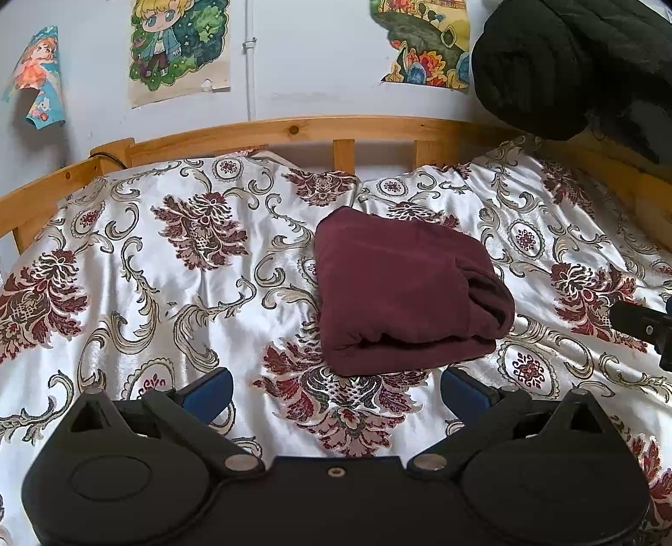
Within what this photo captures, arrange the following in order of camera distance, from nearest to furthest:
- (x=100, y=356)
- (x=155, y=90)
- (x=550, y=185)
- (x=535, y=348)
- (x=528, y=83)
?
(x=100, y=356), (x=535, y=348), (x=528, y=83), (x=550, y=185), (x=155, y=90)

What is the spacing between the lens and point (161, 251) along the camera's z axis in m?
0.387

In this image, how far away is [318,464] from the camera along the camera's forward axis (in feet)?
0.192

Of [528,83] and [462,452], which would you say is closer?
[462,452]

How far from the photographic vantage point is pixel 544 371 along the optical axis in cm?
27.1

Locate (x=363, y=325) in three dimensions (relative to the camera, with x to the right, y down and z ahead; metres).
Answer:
(0.023, 0.043, 0.264)

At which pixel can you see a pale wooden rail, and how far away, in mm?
(290, 131), 635 mm

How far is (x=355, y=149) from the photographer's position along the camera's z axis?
27.00 inches

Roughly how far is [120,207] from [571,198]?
76.0 centimetres

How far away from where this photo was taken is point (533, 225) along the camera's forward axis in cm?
48.1

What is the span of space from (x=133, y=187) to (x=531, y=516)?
22.72 inches

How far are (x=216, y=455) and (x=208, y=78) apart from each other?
0.778 meters

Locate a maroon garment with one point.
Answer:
[402,293]

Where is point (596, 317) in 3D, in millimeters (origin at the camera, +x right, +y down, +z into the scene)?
(346, 53, 320)

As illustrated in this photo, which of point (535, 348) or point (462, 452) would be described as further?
point (535, 348)

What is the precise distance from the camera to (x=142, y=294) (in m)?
0.332

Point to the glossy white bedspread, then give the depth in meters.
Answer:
(170, 271), 0.372 meters

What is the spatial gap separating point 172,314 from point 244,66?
59.7 centimetres

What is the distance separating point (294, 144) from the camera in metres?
0.663

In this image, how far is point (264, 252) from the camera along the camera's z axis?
470 mm
